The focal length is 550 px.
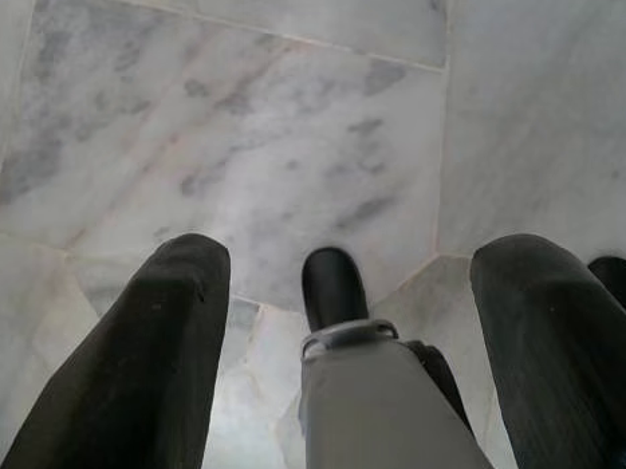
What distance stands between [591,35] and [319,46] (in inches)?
12.32

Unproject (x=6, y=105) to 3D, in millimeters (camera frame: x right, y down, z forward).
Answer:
(-379, -160, 666)

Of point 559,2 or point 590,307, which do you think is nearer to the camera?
point 590,307

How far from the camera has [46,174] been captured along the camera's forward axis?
667 millimetres

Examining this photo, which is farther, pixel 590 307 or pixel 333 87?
pixel 333 87

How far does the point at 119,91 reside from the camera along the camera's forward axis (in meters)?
0.653

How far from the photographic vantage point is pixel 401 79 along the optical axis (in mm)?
629

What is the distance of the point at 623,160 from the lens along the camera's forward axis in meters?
0.622

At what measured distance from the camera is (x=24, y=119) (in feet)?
2.182

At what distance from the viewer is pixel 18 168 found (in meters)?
0.670

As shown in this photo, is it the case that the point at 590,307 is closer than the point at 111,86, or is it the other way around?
the point at 590,307

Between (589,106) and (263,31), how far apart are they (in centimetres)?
38.9

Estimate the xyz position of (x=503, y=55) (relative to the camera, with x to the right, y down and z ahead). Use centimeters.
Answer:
(22.0, -20.7, 62.1)

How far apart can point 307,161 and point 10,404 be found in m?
0.493

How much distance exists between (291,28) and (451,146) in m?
0.233

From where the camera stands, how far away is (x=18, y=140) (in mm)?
668

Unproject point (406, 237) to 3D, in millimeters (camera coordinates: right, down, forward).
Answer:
(110, 4, 640)

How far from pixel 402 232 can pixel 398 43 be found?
22.1cm

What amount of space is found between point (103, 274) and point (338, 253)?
29.1cm

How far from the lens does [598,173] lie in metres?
0.625

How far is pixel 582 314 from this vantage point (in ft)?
0.228
